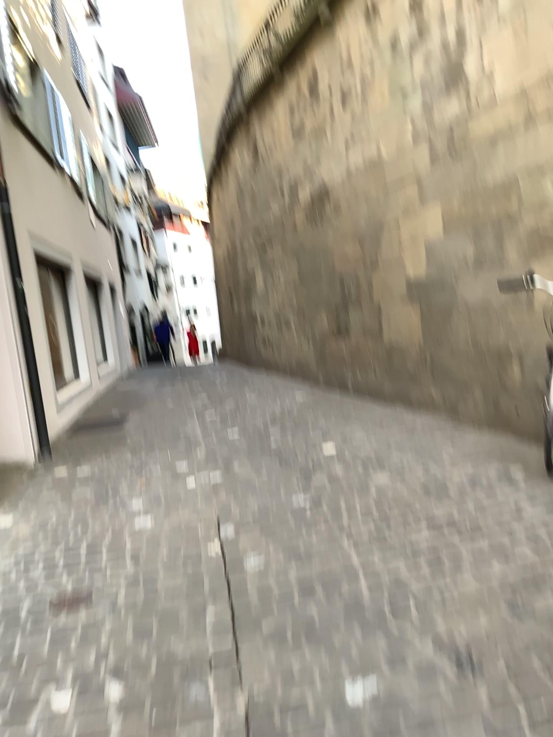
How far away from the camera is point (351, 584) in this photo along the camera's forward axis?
111 inches

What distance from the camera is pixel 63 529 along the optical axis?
3.87m

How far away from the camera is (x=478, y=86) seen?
433 cm

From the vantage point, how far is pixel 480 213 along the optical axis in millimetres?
4383

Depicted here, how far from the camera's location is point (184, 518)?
3961 millimetres

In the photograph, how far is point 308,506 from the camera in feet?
13.0

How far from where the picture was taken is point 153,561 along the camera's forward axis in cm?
330

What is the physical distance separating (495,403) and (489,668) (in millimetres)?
2646

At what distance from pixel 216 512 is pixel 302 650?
1.78m

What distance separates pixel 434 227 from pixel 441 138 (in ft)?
2.24

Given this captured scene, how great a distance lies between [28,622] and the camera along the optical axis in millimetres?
2674

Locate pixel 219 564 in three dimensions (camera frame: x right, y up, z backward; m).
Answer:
(-0.30, -1.07, -3.21)

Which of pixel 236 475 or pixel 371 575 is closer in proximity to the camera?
pixel 371 575

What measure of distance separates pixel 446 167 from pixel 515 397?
1.85 m

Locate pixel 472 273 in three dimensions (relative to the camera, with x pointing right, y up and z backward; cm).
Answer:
(146, 64, -452)

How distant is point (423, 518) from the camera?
3.54 meters

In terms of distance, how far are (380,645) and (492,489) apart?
1853 mm

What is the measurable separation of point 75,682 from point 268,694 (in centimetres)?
71

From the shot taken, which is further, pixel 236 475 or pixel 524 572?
pixel 236 475

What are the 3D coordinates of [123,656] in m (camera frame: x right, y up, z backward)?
(-0.59, -1.15, -2.37)
